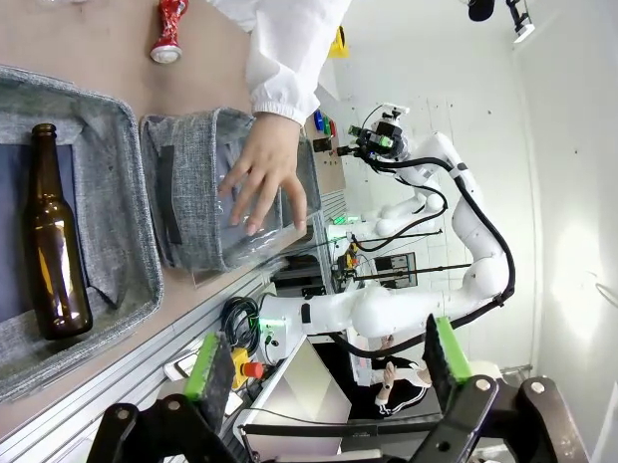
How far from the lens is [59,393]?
0.273m

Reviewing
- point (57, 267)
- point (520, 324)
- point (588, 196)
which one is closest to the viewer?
point (57, 267)

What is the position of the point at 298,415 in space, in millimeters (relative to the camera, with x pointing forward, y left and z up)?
(994, 33, -555)

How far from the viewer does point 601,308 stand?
6.529ft

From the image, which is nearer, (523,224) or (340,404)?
(340,404)

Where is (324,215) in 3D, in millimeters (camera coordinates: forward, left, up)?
(2232, -95, 99)

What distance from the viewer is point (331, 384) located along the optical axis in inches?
50.04

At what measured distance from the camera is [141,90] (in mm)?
453

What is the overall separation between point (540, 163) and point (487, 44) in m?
1.241

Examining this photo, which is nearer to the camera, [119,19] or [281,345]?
[119,19]

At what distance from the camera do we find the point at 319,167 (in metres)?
2.295

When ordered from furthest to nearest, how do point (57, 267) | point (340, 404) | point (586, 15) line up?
point (586, 15) → point (340, 404) → point (57, 267)

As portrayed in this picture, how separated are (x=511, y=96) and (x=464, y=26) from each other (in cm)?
79.5

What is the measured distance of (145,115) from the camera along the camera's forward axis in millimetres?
458

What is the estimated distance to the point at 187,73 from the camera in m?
0.578

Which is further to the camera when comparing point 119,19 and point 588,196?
point 588,196

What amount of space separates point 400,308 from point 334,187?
1865 mm

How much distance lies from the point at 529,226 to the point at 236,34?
3.289 meters

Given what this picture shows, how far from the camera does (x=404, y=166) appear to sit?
1.018 metres

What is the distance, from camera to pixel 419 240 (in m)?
3.112

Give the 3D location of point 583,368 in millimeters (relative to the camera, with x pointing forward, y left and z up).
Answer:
(2233, -2291, -1137)

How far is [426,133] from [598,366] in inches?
101.56

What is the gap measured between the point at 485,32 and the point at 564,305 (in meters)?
2.637
